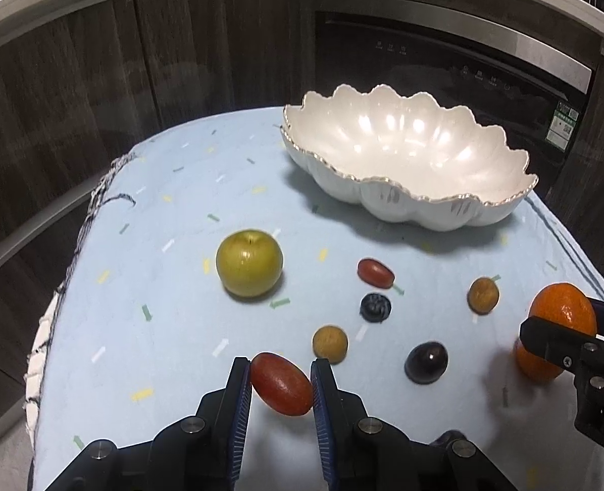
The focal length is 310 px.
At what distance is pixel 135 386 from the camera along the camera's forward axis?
167 mm

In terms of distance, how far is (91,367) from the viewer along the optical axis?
0.563ft

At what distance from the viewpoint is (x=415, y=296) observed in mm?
226

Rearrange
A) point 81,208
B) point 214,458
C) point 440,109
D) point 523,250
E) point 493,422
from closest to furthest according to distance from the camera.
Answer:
point 214,458
point 493,422
point 523,250
point 440,109
point 81,208

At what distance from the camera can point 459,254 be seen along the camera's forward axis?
26.0 cm

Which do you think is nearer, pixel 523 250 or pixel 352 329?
pixel 352 329

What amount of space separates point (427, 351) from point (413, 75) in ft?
1.889

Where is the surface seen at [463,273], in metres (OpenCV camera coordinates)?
(0.142, 0.020, 0.244)

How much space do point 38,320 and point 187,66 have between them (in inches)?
23.38

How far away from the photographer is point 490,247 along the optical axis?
0.266 m

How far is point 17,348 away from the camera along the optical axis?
421 millimetres

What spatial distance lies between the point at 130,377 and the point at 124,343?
0.093 feet

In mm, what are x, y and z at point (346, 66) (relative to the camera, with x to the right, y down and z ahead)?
(107, -417, 627)

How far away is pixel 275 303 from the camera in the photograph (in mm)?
221

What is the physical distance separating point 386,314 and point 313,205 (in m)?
0.137

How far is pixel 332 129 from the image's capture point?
1.250 ft

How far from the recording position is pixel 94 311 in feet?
0.673

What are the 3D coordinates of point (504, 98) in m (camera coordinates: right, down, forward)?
(0.368, -0.281, 0.429)

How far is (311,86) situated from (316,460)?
0.791m

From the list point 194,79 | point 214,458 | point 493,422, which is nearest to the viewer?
point 214,458

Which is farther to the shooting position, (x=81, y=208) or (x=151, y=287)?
(x=81, y=208)

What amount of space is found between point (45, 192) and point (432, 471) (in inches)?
23.49
